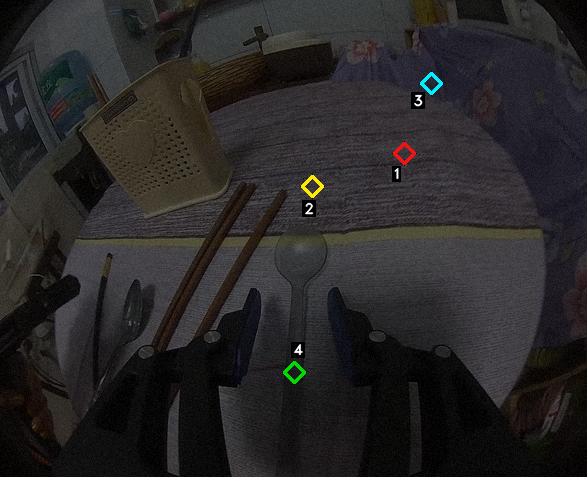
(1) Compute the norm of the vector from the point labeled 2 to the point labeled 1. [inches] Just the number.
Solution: 4.2
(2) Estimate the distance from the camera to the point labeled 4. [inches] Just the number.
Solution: 4.2
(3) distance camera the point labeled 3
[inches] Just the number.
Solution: 22.4
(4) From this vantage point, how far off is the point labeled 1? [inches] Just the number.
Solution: 8.1
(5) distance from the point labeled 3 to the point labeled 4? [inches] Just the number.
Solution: 36.8
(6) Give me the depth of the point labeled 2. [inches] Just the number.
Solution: 8.1
